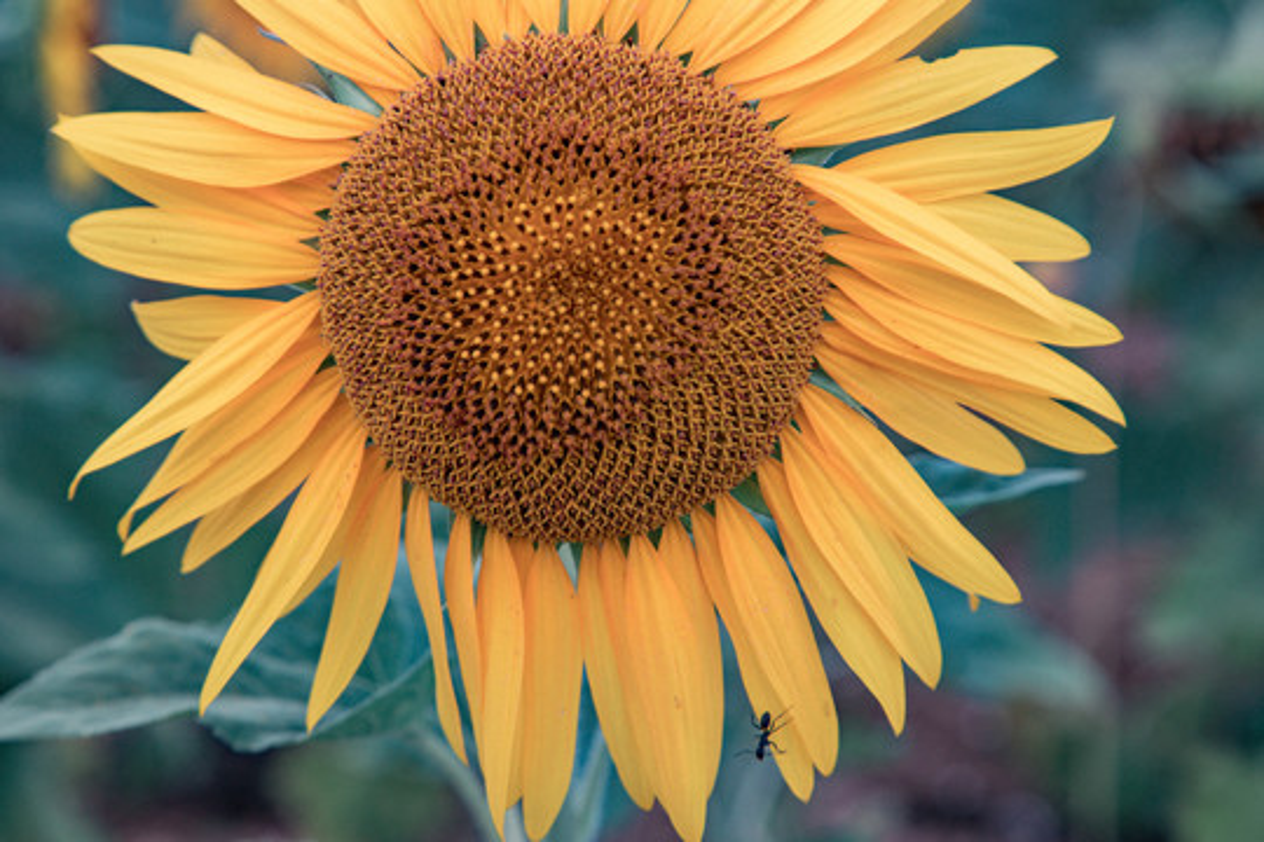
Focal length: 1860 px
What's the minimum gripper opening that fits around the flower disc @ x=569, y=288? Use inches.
4.7 inches
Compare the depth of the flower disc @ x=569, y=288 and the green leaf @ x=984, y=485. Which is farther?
the green leaf
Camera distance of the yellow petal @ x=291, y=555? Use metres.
0.442 metres
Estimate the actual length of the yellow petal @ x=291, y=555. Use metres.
0.077 metres
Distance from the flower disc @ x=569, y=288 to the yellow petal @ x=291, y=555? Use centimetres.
9.2 centimetres
